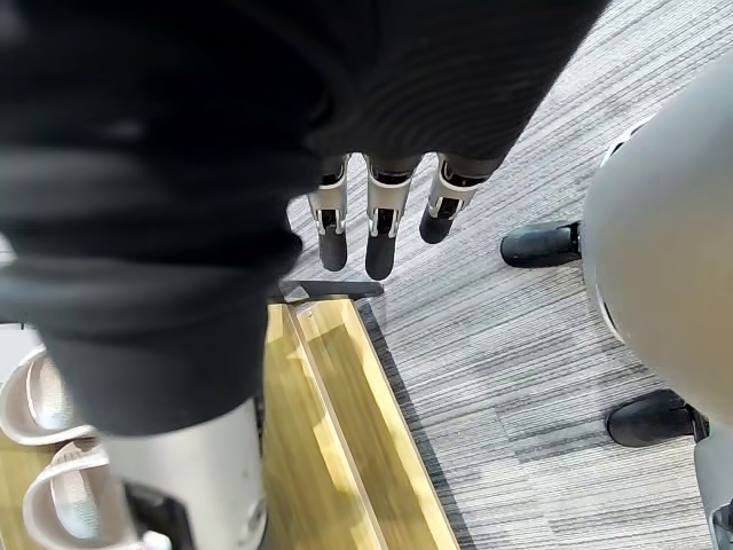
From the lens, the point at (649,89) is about 47.9 cm away.
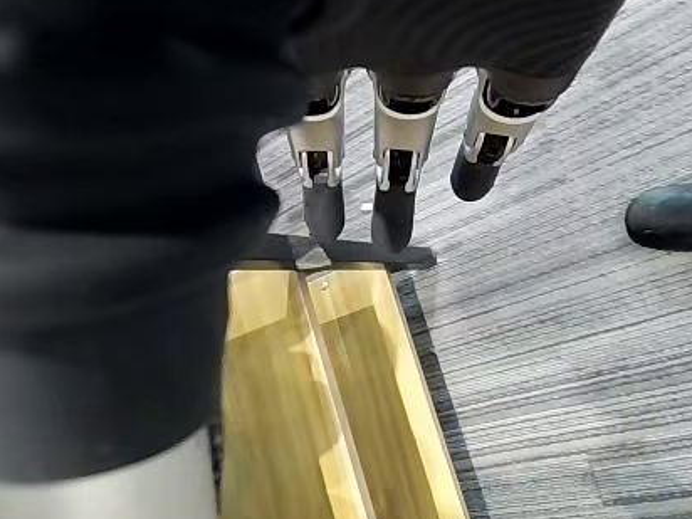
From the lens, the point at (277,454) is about 42.9 cm away.
